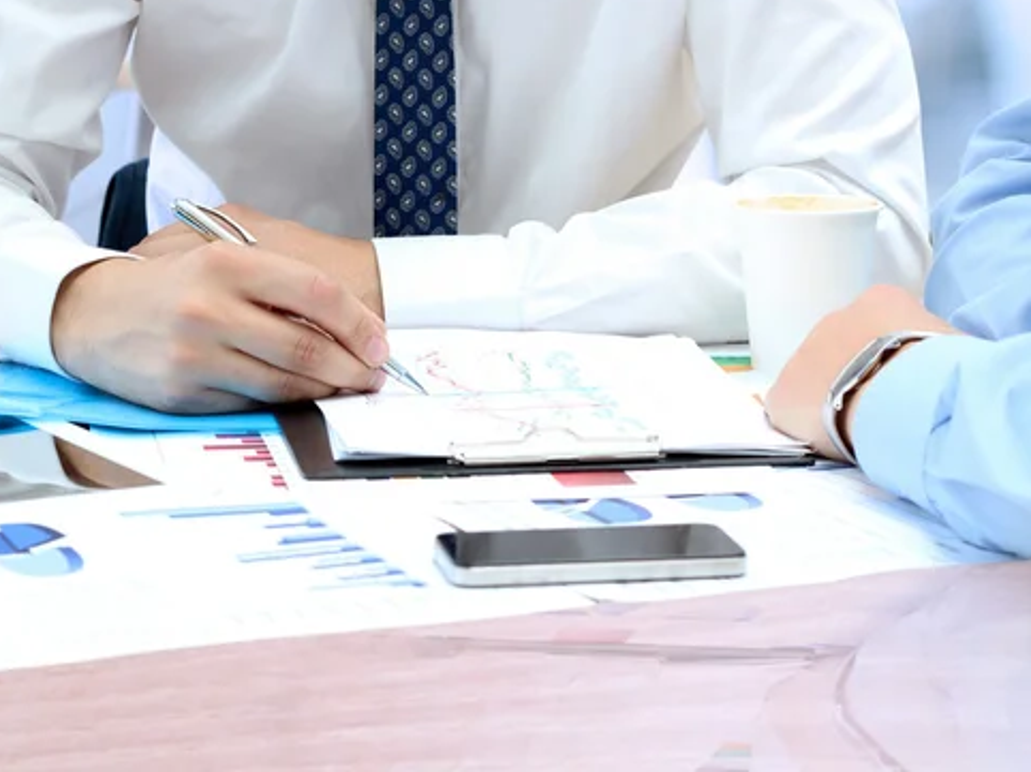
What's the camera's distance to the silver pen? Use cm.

117.7

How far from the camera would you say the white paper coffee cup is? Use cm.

113.5

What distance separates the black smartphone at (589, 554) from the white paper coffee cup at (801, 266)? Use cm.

30.4

